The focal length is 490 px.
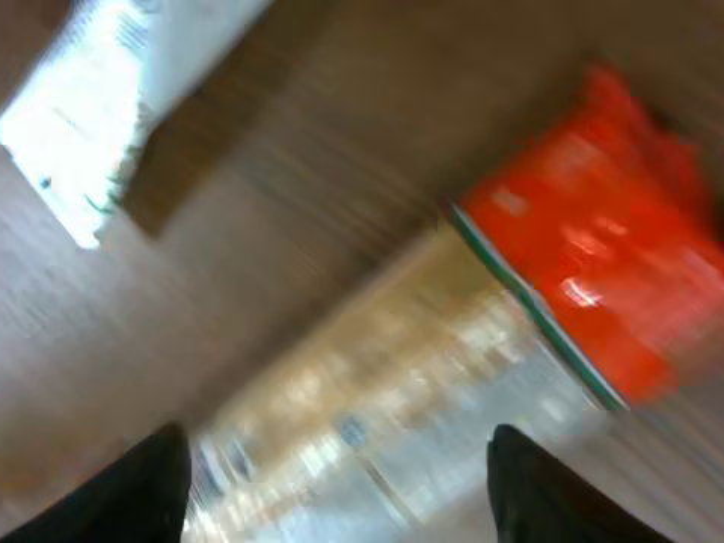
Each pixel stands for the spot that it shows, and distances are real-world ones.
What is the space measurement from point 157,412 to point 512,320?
17.5 centimetres

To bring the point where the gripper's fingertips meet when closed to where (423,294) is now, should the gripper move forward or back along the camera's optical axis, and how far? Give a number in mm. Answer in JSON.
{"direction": "forward", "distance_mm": 105}

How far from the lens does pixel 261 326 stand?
21.9cm

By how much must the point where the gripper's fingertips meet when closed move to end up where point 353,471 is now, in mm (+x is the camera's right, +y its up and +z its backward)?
(1, -54, -123)

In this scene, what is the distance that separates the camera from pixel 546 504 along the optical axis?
71 mm

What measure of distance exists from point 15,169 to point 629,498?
0.319 m

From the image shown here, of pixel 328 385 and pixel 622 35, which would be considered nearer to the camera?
pixel 622 35

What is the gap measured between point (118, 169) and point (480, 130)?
0.144 metres

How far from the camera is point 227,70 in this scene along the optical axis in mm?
208

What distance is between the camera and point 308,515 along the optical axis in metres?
0.226

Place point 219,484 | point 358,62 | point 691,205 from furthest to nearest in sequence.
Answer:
point 219,484 → point 358,62 → point 691,205

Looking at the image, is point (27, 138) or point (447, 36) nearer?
point (447, 36)

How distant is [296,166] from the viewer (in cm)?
20.6

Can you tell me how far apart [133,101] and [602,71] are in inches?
6.90

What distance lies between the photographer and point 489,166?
7.38 inches

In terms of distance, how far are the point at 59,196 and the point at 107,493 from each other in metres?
0.192

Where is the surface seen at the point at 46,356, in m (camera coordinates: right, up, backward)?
(-0.171, -0.046, -0.254)

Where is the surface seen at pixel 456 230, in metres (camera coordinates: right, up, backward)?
(0.036, 0.016, -0.192)

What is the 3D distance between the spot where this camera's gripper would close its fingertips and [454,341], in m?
0.113

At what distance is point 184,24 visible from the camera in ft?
0.594

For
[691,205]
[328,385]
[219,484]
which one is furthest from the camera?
[219,484]

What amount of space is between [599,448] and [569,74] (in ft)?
0.458

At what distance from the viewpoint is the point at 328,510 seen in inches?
8.79

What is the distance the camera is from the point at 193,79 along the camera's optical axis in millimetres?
197

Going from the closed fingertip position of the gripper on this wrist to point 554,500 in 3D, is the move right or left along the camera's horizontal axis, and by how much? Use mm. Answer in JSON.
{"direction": "right", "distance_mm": 32}

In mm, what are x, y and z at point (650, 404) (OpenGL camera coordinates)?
(106, -49, -184)

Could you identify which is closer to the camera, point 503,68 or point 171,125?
point 503,68
